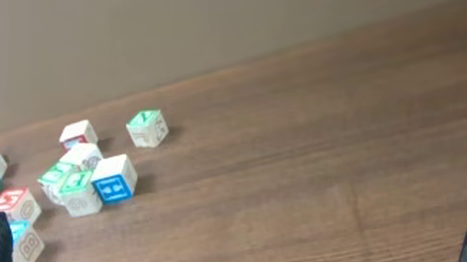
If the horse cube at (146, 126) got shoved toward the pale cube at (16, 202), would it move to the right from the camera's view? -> no
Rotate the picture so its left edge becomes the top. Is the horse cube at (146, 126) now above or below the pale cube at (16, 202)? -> below
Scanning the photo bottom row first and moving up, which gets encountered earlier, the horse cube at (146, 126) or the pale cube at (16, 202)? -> the pale cube
